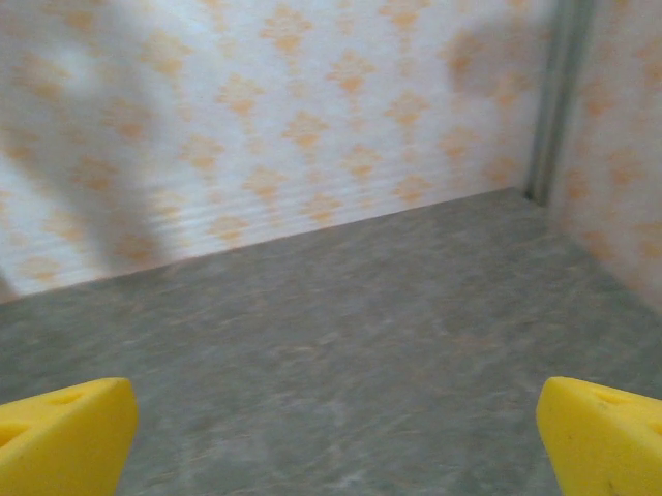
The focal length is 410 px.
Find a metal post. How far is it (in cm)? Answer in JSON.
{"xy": [557, 98], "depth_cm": 54.2}
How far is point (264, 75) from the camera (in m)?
0.495
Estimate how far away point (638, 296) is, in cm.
44.5
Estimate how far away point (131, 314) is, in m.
0.542
